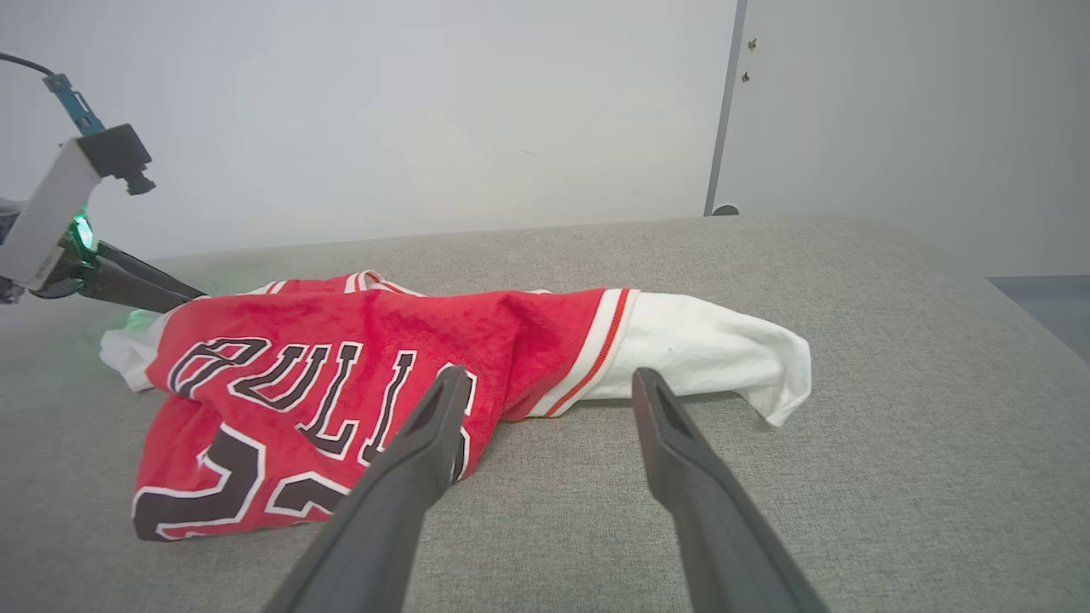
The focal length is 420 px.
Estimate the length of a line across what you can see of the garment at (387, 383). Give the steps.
Physical size: about 29.4 cm
Opposite edges: (150, 430), (739, 314)
Apparent size = sqrt((739 - 150)^2 + (430 - 314)^2) = 600 px
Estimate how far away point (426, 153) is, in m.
0.576
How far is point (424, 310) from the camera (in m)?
0.219
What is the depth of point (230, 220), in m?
0.637
